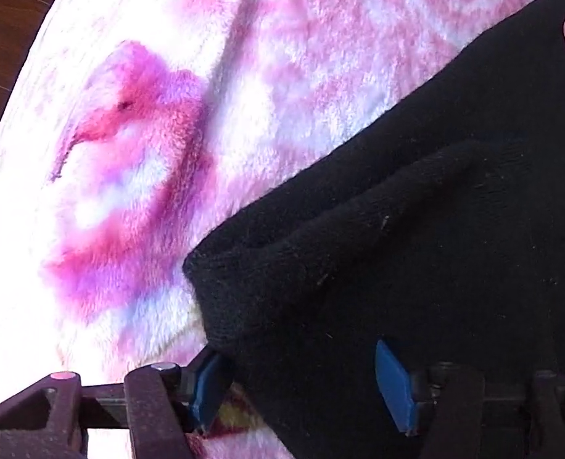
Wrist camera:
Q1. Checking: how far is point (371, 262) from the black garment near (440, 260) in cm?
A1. Close to 4.9 cm.

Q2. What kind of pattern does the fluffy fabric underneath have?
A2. Blotchy pink, purple and white, like tie-dye

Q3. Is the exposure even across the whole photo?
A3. No, the left side is so bright that it looks washed out, while the dark areas show little detail.

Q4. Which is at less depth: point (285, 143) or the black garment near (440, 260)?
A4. Point (285, 143) is closest.

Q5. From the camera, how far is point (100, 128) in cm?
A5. It's 13.9 cm away.

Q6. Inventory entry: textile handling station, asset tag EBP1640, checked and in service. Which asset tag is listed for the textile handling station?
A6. The asset tag listed is EBP1640.

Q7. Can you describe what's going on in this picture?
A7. A piece of black fabric, which looks like a garment, lies folded over a fuzzy pink, purple and white surface. Two dark gripper fingers with blue pads reach in from the bottom edge, with the black fabric between and beneath them.

